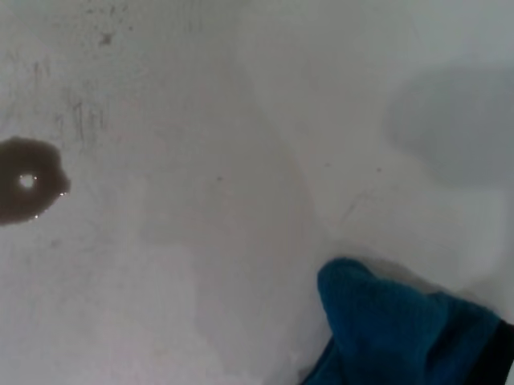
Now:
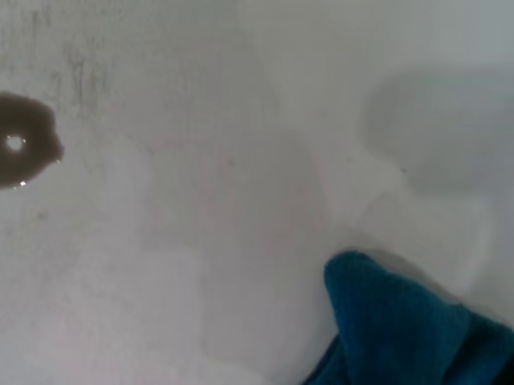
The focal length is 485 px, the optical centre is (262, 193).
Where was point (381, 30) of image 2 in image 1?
[347, 36]
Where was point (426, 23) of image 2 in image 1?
[389, 24]
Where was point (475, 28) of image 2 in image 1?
[435, 23]
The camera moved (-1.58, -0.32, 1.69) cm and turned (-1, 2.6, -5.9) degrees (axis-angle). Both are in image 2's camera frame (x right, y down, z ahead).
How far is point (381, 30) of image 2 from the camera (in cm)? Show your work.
Same point in image 1: (347, 36)
Lens distortion: small
Corrected for the turn = (347, 36) rotated by (1, -2.6, 5.9) degrees = (341, 36)
Disparity in x = 341 - 381 = -40 px
Pixels from centre = 341 - 262 = 79 px
Depth = (focal length * move right - pixels from centre * move ahead) / disparity = (485 * (-1.58) - 79 * 1.69) / (-40) = (-766.3 - 133.51) / (-40) = -899.81 / (-40) = 22.5 cm
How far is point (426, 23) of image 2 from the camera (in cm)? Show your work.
Same point in image 1: (389, 24)
Lens distortion: small
Corrected for the turn = (389, 24) rotated by (1, -2.6, 5.9) degrees = (383, 29)
Disparity in x = 383 - 426 = -43 px
Pixels from centre = 383 - 262 = 121 px
Depth = (focal length * move right - pixels from centre * move ahead) / disparity = (485 * (-1.58) - 121 * 1.69) / (-43) = (-766.3 - 204.49) / (-43) = -970.79 / (-43) = 22.6 cm
